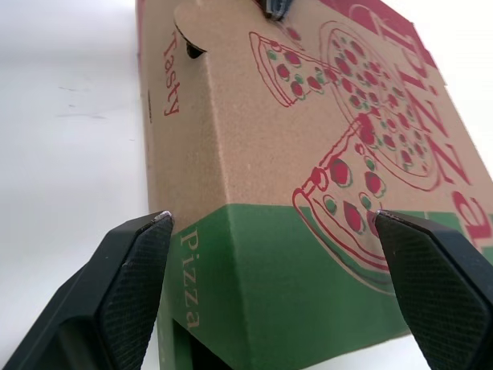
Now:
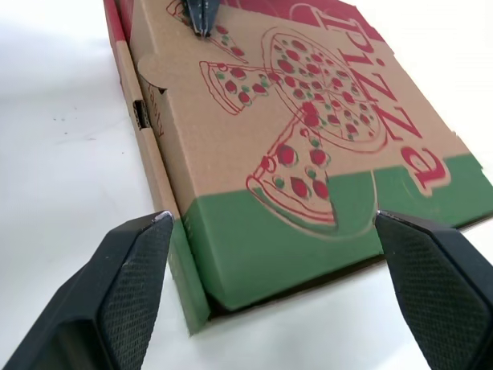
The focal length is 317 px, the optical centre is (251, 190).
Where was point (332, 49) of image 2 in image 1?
[388, 62]
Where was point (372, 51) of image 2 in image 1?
[425, 75]
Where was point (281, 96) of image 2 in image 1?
[337, 98]
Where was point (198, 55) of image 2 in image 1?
[249, 24]
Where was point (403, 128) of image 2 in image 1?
[453, 169]
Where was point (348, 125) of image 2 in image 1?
[403, 152]
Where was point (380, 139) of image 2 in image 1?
[433, 177]
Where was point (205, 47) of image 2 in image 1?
[257, 18]
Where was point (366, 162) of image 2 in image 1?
[420, 201]
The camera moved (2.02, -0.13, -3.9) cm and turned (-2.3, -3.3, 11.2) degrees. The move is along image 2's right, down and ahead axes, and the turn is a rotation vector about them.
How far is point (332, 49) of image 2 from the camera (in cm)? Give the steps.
Same point in image 1: (388, 62)
Lens distortion: small
Without the rotation = (388, 62) rotated by (2.3, 3.3, -11.2) degrees = (383, 16)
Parallax in x = 383 - 332 = 51 px
Pixels from centre = 383 - 251 = 132 px
Depth = (focal length · move right - pixels from centre · move ahead) / parallax = (317 · 2.02 - 132 · (-3.9)) / 51 = (640.34 - (-514.8)) / 51 = 1155.14 / 51 = 22.6 cm
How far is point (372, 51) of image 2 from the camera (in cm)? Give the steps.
Same point in image 1: (425, 75)
Lens distortion: small
Without the rotation = (425, 75) rotated by (2.3, 3.3, -11.2) degrees = (424, 21)
Parallax in x = 424 - 372 = 52 px
Pixels from centre = 424 - 251 = 173 px
Depth = (focal length · move right - pixels from centre · move ahead) / parallax = (317 · 2.02 - 173 · (-3.9)) / 52 = (640.34 - (-674.7)) / 52 = 1315.04 / 52 = 25.3 cm
